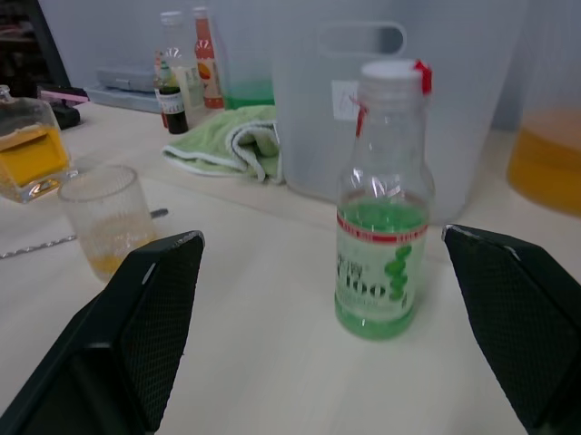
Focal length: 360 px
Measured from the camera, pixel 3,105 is 44.8 cm away.
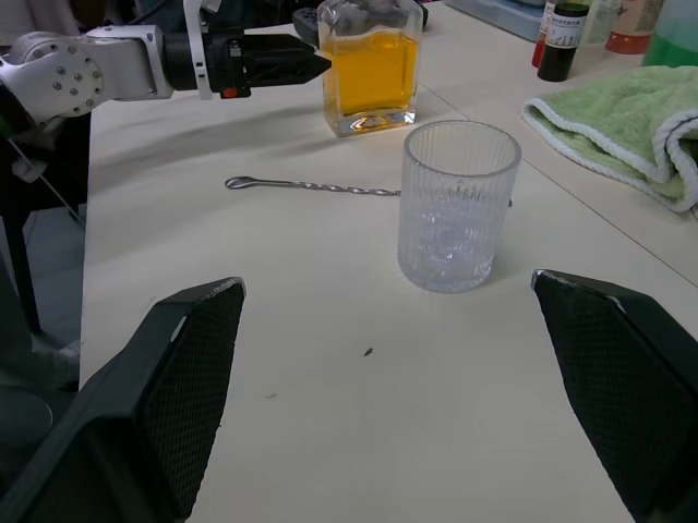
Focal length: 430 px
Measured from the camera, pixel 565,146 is 41.0 cm away.
